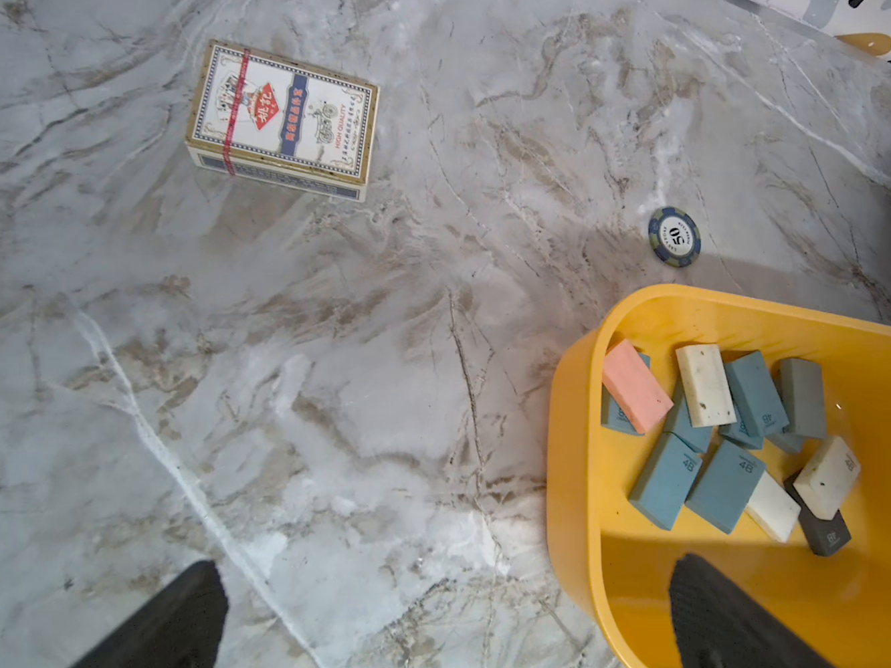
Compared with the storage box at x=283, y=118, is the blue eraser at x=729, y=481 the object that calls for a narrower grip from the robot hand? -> yes
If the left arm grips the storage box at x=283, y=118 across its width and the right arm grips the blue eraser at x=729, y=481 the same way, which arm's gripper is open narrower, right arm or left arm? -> right arm
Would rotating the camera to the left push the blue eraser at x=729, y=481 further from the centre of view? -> yes
